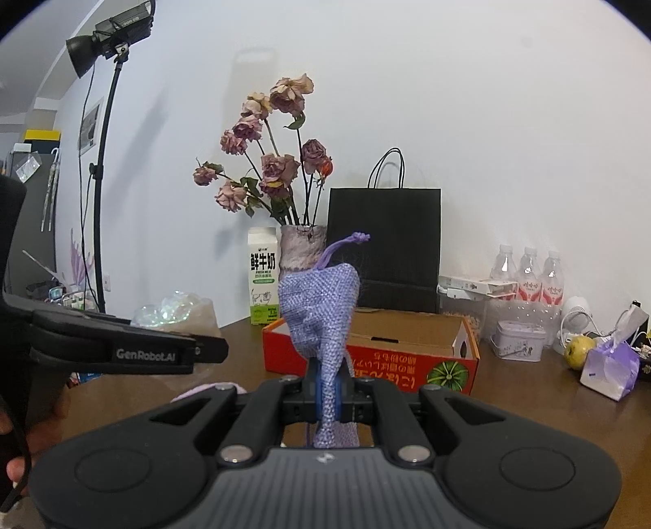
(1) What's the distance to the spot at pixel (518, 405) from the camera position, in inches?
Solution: I'd estimate 14 inches.
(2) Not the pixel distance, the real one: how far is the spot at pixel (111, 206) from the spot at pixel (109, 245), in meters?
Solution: That's roughly 0.20 meters.
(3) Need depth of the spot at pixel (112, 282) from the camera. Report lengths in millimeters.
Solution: 1321 millimeters, roughly.
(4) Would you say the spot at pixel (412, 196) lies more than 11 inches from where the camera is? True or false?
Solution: True.
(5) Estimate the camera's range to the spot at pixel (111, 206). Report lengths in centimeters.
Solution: It's about 124 centimeters away.
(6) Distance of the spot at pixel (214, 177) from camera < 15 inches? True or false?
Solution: False.
